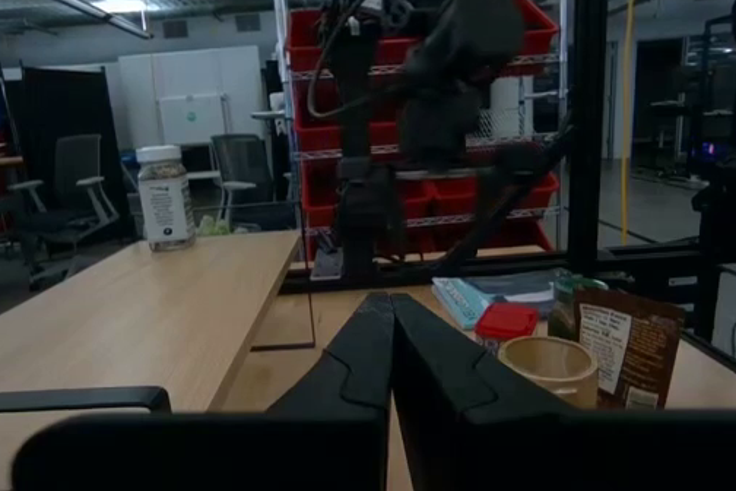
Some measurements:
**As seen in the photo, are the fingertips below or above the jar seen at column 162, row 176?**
In the photo, the fingertips are below the jar seen at column 162, row 176.

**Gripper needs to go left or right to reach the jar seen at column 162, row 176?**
For the jar seen at column 162, row 176, it's left.

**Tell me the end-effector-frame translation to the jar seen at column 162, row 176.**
Move the gripper 20.3 cm to the left, 5.2 cm down and 37.0 cm forward.

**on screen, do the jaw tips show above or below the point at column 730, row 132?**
The jaw tips appear below the point at column 730, row 132 in the image.

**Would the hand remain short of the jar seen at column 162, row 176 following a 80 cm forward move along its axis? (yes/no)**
no

